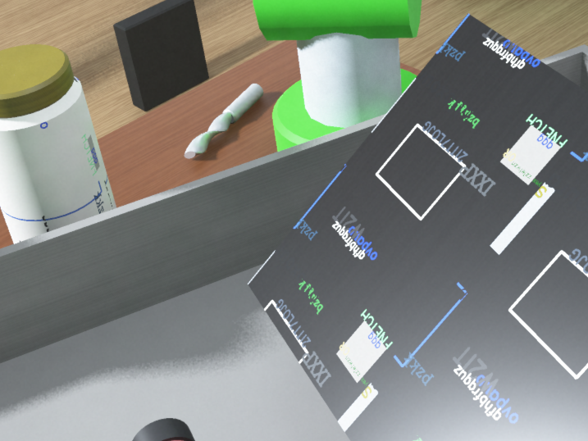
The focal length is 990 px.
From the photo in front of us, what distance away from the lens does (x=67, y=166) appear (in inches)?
22.25

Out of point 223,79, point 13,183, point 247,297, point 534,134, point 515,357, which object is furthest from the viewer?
point 223,79

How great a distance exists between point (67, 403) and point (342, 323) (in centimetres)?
17.3

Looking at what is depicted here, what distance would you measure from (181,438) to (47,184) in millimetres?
184

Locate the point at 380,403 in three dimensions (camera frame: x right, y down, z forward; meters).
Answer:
(0.038, 0.081, 0.441)

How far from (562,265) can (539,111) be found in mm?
79

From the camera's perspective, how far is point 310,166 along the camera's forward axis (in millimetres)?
600

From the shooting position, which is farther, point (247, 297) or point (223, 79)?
point (223, 79)

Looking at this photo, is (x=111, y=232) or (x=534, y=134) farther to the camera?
(x=111, y=232)

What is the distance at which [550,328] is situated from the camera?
0.40 metres

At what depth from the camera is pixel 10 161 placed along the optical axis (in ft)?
1.82

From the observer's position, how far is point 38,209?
0.57 metres

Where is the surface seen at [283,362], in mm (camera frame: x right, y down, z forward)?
(-6, 79, 553)

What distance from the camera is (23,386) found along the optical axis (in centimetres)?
56.3

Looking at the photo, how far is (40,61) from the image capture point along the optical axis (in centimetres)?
55.9

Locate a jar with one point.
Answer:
[36, 139]

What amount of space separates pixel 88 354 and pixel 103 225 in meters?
0.08

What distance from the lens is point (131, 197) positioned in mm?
707
